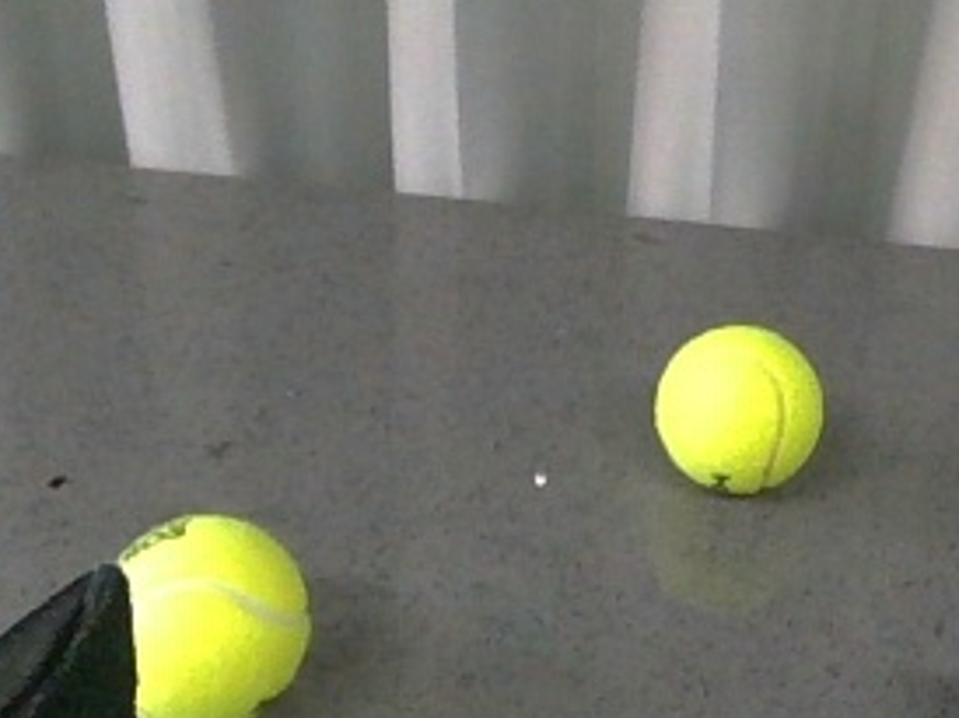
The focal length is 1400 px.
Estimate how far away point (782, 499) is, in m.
0.566
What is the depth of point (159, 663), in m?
0.413
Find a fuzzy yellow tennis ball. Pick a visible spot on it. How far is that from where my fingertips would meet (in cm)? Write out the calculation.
Where the fingertips would meet: at (687, 630), depth ≈ 10.2 cm
Fuzzy yellow tennis ball: at (743, 394), depth ≈ 53.7 cm
Ahead = object depth − fingertip depth = 53.7 − 10.2 = 43.5 cm
Right of the fingertips ≈ 6.0 cm
Down from the fingertips ≈ 0.1 cm
Total distance = √(ahead² + right² + down²) = √(43.5² + 6.0² + 0.1²) = 43.9 cm
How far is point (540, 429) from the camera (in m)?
0.600
